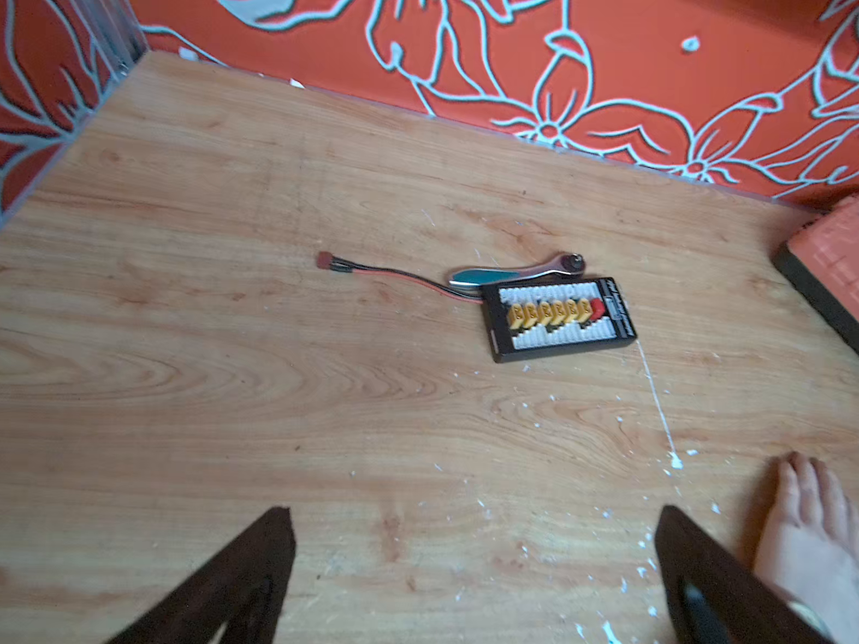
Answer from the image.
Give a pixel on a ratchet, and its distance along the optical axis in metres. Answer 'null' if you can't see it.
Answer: (513, 274), 0.362 m
